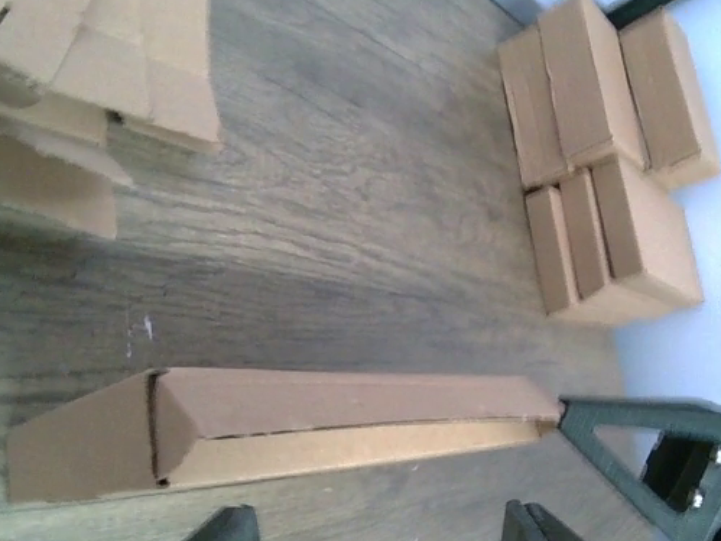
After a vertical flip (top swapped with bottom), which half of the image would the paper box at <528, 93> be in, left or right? Right
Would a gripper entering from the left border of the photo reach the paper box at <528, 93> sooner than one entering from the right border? No
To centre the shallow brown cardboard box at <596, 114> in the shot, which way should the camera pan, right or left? Right
